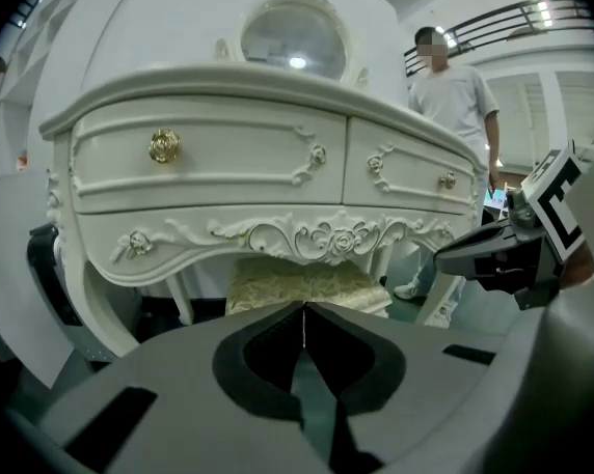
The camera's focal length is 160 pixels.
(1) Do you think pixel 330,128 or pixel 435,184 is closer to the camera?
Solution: pixel 330,128
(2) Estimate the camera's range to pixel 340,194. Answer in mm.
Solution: 192
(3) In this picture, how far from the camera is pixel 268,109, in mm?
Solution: 132
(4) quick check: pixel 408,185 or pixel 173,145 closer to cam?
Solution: pixel 173,145
